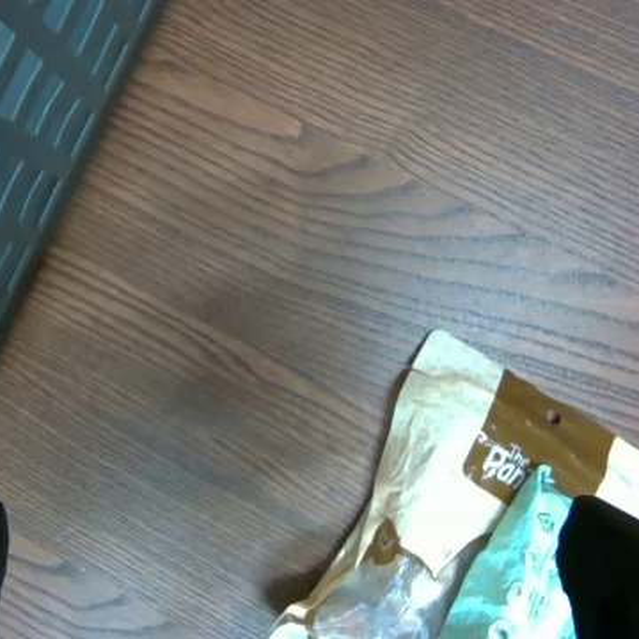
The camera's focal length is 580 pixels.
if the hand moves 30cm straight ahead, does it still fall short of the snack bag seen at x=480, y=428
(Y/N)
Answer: N
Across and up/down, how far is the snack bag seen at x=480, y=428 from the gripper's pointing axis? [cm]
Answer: It's 11.1cm to the right and 11.5cm down.
